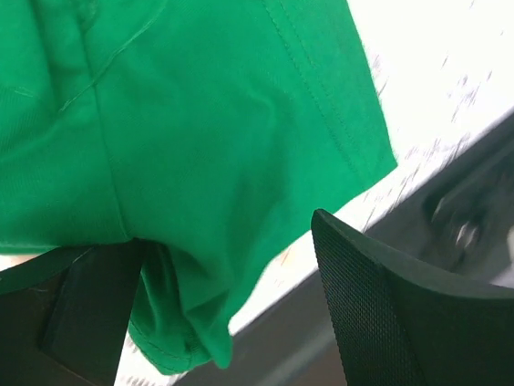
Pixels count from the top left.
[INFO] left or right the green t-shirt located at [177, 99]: left
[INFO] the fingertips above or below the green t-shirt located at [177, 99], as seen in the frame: below
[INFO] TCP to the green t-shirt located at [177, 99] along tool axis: 0.019 metres
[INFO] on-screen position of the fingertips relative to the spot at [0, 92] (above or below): below
